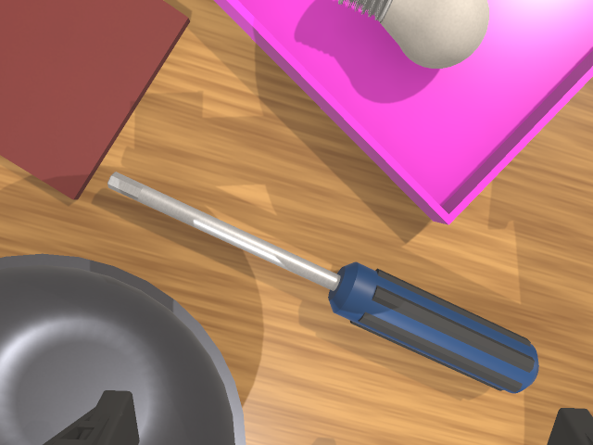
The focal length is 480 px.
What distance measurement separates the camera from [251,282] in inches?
6.42

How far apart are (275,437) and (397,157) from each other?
105 millimetres

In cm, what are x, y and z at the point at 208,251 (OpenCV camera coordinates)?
(-2.9, 1.0, 16.1)

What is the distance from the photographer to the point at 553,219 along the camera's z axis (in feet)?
0.555

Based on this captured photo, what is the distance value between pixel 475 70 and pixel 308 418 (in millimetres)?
131

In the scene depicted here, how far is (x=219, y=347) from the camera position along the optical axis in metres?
0.164

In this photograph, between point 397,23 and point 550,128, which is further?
point 550,128

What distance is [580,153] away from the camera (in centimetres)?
16.8

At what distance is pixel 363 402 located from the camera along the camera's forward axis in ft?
0.557

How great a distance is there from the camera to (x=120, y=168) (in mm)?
157

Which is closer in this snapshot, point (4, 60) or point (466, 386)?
point (4, 60)

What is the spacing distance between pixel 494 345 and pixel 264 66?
0.378 ft

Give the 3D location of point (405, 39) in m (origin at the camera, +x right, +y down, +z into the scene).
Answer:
(0.032, -0.053, 0.141)

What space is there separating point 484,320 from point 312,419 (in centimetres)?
6.8

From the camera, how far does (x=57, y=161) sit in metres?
0.151

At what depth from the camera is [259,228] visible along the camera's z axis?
16.2 cm
